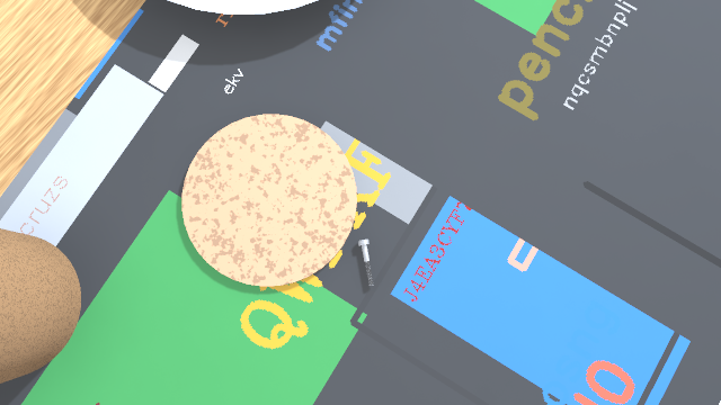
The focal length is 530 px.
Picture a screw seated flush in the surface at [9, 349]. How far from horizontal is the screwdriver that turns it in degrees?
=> Approx. 3 degrees.
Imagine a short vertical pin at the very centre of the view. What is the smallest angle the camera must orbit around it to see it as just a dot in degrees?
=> Approx. 9 degrees.
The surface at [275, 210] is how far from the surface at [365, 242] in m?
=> Approx. 0.051 meters.
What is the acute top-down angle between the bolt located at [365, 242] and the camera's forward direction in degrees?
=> Approx. 15 degrees.
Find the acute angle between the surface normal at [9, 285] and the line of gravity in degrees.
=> Approx. 87 degrees.
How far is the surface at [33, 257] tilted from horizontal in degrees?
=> Approx. 87 degrees.
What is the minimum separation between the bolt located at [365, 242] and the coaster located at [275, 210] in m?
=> Approx. 0.006 meters.
